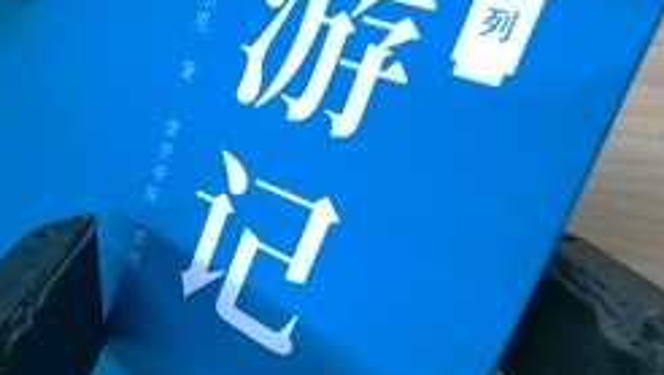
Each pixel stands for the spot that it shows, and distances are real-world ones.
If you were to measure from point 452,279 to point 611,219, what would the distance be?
0.285ft

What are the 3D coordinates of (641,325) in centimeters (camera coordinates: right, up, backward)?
(3.4, -1.6, -7.0)

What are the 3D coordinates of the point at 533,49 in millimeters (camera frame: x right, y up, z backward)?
(22, 15, -69)

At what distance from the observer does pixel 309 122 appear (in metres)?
0.09

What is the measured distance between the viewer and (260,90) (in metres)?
0.10

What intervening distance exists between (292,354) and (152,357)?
0.02 m

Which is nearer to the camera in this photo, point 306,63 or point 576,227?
point 306,63

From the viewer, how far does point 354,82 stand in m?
0.09

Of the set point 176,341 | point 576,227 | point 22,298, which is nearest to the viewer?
point 22,298

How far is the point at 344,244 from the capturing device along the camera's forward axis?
78 mm

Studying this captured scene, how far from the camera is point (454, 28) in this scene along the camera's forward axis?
7.2 cm

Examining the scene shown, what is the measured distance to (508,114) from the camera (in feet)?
0.23

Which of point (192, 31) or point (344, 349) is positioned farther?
point (192, 31)

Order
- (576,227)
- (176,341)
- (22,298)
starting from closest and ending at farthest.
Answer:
(22,298) → (176,341) → (576,227)

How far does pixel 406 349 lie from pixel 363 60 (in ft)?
0.14

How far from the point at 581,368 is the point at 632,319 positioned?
0.01 metres

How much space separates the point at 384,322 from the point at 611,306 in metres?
0.03

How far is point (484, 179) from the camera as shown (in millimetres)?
71

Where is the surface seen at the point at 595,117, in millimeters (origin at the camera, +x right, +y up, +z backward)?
(27, 7, -67)

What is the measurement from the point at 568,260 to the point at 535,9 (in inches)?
1.35

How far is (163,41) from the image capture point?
10.1 centimetres

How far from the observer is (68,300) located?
0.08 meters
